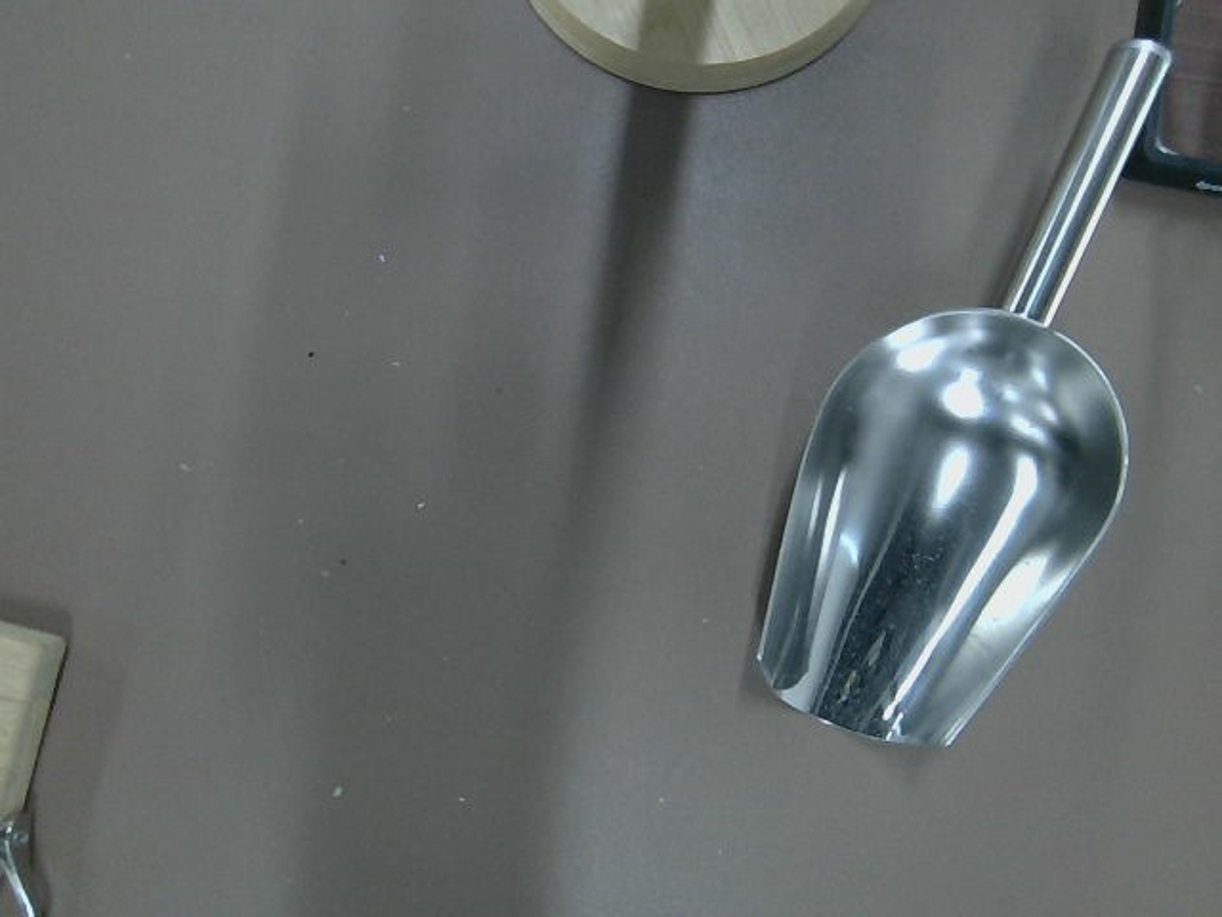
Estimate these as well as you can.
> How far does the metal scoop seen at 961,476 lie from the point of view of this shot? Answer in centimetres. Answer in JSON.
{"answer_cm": 29.3}
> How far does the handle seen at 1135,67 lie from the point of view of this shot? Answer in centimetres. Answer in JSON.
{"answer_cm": 28.3}
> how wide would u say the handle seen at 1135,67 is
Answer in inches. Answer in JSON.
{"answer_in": 0.7}
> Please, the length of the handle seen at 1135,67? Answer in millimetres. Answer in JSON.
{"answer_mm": 96}
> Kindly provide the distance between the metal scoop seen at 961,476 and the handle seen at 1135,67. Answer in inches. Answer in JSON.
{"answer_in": 5.6}
